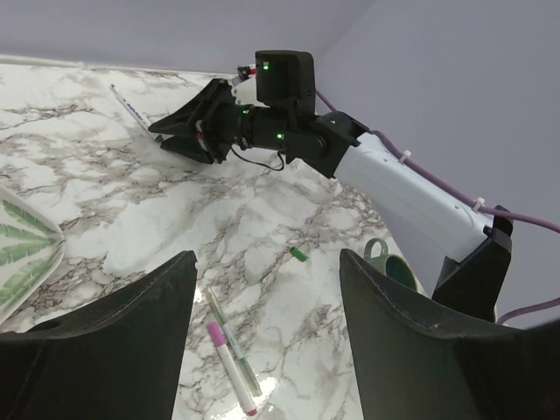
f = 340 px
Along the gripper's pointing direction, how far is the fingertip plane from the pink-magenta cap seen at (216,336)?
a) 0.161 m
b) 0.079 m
b)
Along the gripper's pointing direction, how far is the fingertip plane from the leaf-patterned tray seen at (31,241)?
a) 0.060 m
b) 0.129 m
b)
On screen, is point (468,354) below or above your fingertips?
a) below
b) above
a)
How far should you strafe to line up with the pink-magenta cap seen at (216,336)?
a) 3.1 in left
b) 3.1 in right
a)
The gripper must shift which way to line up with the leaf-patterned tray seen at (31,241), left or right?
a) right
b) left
b)
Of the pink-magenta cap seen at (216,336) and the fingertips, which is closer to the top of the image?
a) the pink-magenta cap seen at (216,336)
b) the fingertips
b)
